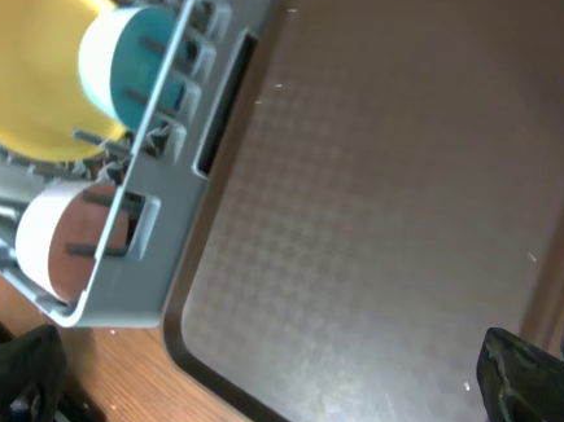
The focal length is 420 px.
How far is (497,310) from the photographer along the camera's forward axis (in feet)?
0.94

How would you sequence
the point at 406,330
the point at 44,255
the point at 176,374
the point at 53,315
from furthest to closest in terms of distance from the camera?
the point at 176,374 → the point at 53,315 → the point at 44,255 → the point at 406,330

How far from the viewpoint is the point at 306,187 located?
0.38m

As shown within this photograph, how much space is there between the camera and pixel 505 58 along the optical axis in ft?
1.03

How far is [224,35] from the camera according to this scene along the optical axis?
389mm

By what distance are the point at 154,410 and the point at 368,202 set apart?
29.6 cm

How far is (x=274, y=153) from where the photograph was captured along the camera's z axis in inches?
15.67

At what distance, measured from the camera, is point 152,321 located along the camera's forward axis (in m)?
0.42

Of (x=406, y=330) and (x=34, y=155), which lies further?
(x=34, y=155)

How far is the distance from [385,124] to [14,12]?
0.36 metres

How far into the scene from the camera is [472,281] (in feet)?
0.98

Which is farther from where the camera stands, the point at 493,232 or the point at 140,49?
the point at 140,49

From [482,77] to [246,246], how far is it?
239 mm

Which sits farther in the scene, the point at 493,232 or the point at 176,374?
the point at 176,374

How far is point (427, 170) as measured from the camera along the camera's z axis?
1.071 ft

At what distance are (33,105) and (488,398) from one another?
18.31 inches

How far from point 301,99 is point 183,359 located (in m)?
0.27

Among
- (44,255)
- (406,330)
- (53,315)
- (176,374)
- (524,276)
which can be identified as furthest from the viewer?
(176,374)

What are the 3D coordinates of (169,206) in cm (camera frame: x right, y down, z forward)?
(-10.6, -0.4, 39.3)

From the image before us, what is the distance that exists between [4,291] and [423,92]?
60.5 cm

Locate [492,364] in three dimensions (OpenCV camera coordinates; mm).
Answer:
(44, 32, 89)

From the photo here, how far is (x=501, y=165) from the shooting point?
0.30 metres

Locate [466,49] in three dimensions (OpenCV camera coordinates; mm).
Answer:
(142, -125, 329)
